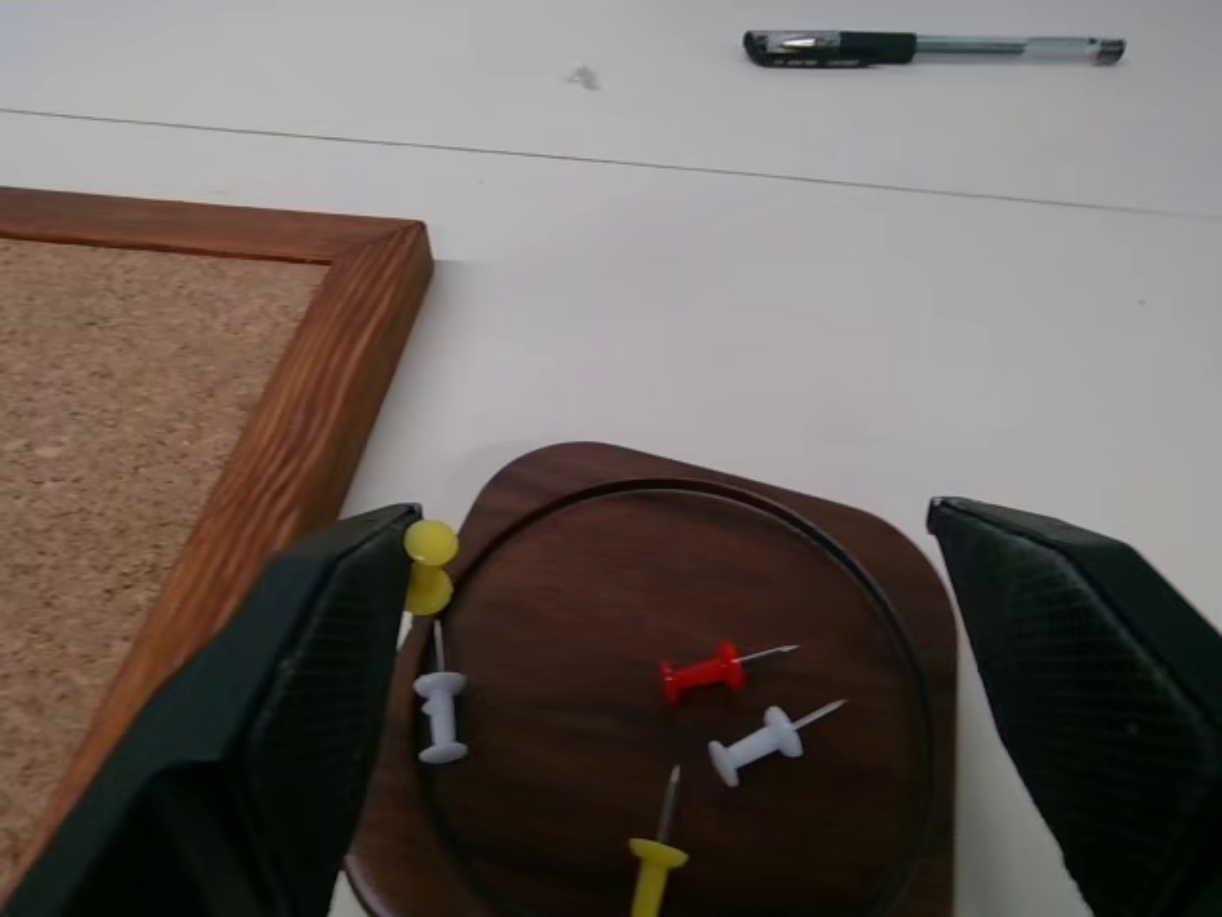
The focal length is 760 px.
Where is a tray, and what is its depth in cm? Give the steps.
Position in the image: (571, 526)
Opposite edges: (651, 455), (651, 837)
Size in the image = 837 - 455 = 382 px
Actual size ~ 7.0 cm
Distance = focal length * actual size / size in the image = 760 * 7.0 / 382 = 13.9 cm
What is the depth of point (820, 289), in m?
0.203
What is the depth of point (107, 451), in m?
0.150
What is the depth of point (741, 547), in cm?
14.1
